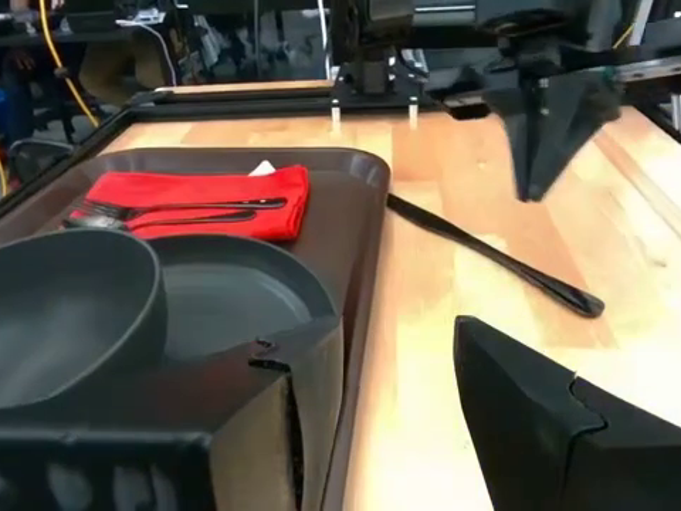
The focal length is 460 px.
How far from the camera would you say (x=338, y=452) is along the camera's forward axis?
234 mm

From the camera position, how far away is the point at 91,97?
7.068 ft

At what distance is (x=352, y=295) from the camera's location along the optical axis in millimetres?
337

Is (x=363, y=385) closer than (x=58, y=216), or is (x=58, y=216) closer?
(x=363, y=385)

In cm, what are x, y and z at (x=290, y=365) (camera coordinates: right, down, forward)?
(-0.8, 1.8, 7.3)

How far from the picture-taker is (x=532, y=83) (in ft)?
0.965

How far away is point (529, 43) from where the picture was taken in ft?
0.941

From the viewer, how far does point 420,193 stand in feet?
1.505

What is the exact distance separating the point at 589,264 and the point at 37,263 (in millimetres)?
390

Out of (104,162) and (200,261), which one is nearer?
(200,261)

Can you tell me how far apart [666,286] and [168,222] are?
0.415 meters

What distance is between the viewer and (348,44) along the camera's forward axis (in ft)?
2.000

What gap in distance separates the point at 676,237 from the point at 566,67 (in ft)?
0.639

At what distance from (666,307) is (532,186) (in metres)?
0.130

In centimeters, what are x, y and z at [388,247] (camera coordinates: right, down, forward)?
(4.1, -0.7, 39.1)

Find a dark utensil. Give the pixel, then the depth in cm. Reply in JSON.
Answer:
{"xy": [494, 256], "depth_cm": 36.6}

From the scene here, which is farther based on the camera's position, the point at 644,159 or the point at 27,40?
the point at 27,40

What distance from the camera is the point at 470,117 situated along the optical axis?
0.351 m
